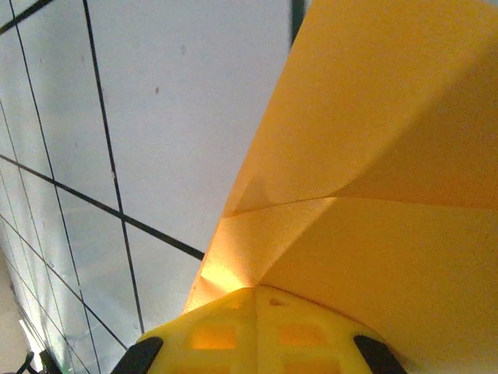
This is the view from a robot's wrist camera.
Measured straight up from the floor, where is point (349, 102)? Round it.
Its height is 0 cm.
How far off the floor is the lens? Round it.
The camera is at 6 cm.
